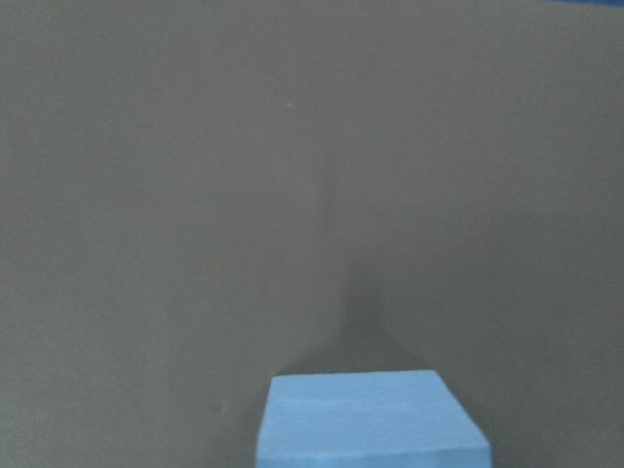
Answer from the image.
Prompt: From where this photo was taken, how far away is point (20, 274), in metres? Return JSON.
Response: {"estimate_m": 0.190}

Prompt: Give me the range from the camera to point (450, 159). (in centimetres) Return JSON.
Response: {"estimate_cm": 18.7}

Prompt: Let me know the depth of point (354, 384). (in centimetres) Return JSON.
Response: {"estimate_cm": 17.3}

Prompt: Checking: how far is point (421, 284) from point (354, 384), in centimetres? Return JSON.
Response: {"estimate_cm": 4.6}

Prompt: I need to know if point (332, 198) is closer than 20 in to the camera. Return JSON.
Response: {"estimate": true}

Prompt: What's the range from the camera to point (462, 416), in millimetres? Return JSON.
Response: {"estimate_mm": 138}

